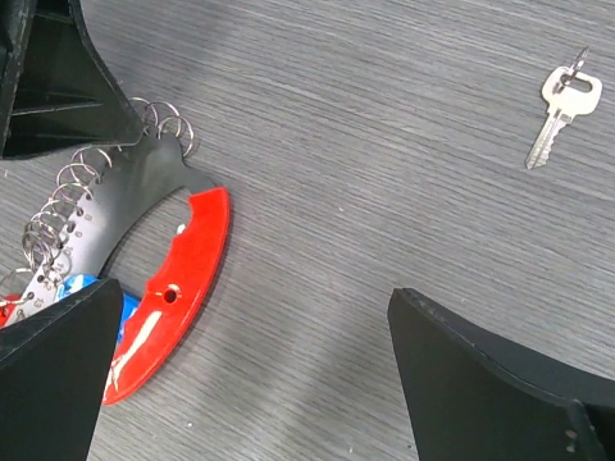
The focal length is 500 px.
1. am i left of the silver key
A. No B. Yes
B. Yes
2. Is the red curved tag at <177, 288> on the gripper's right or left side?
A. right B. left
B. left
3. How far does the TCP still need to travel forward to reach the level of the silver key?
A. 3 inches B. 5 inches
B. 5 inches
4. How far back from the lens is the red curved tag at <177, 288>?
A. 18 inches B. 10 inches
B. 10 inches
